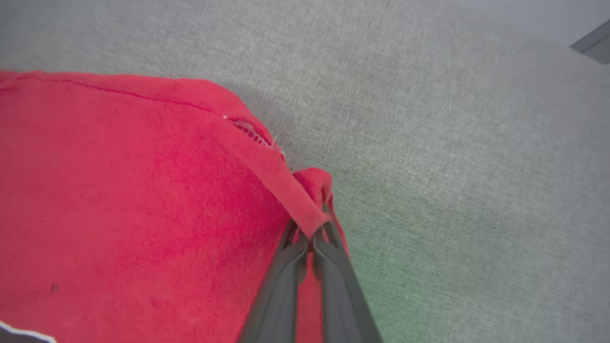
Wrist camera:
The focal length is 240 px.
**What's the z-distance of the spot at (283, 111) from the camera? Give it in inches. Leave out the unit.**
6.0

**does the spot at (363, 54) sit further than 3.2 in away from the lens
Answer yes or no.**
yes

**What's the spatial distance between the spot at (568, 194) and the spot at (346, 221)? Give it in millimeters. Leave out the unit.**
137

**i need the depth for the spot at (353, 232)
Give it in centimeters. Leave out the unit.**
13.8

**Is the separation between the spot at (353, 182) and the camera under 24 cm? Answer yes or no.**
yes

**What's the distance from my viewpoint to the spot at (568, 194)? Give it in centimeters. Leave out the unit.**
13.6

